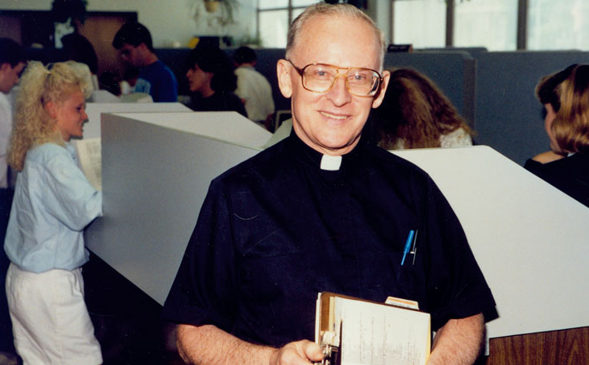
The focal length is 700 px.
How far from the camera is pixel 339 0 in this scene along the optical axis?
5.08m

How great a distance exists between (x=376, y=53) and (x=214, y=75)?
247 centimetres

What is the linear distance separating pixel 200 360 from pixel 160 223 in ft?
2.75

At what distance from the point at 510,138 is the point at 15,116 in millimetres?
2519

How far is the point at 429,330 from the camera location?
102 cm

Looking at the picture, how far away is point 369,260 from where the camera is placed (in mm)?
1086

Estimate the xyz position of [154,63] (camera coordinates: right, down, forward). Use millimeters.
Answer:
(-716, -609, 3571)

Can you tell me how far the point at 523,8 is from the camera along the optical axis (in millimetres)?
7833

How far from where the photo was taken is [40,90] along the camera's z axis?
223cm

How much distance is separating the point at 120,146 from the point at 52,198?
0.86 feet

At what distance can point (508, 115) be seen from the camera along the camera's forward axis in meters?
3.70

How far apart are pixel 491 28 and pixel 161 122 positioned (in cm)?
662

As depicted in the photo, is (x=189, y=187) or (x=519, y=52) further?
(x=519, y=52)

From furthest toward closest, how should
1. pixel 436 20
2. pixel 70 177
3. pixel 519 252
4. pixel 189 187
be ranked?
pixel 436 20 > pixel 70 177 > pixel 189 187 > pixel 519 252

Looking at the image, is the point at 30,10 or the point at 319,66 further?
the point at 30,10

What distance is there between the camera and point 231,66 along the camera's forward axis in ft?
11.7

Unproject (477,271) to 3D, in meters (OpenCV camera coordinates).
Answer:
(0.30, 0.14, 1.14)

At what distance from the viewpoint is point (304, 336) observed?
1.07m

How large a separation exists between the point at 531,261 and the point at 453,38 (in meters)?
7.83

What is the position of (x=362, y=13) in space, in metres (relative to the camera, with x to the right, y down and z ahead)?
(0.10, -0.26, 1.08)

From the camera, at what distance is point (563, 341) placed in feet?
5.05

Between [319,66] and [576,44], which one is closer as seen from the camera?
[319,66]

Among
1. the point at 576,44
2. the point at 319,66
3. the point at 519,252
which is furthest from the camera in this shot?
the point at 576,44
